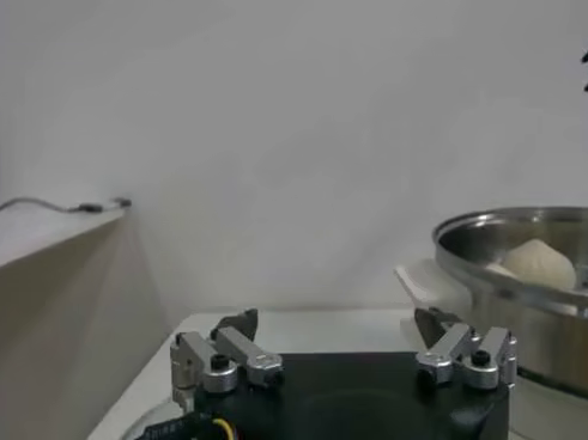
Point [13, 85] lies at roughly 0.71 metres from the camera.
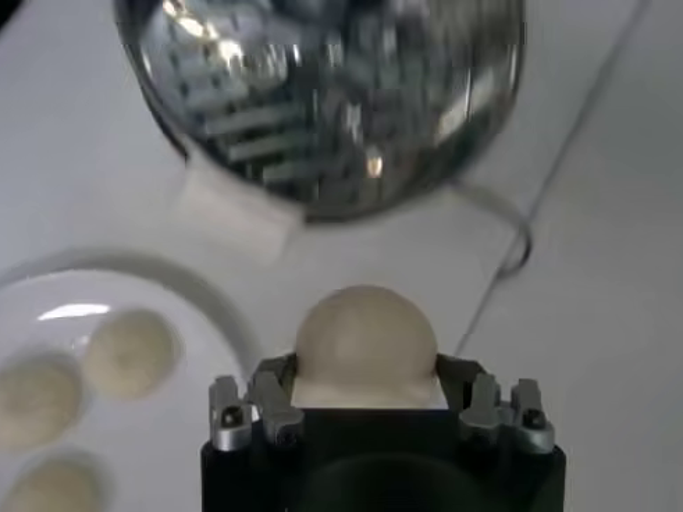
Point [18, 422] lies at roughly 0.46 metres from the camera.
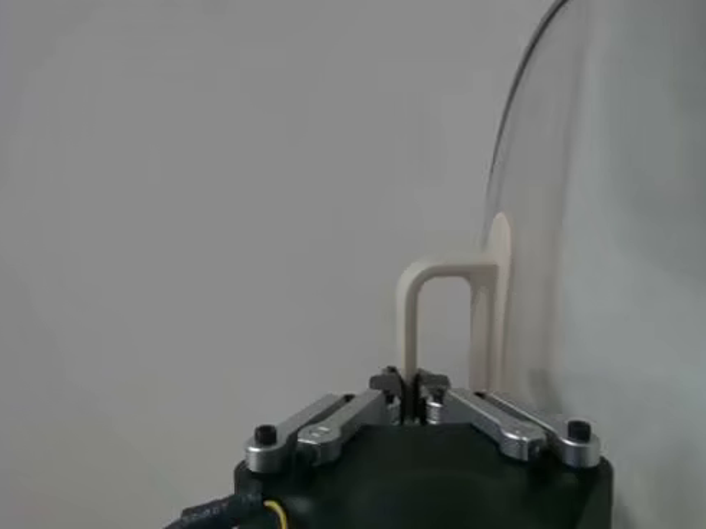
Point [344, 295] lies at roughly 0.56 metres from the camera.
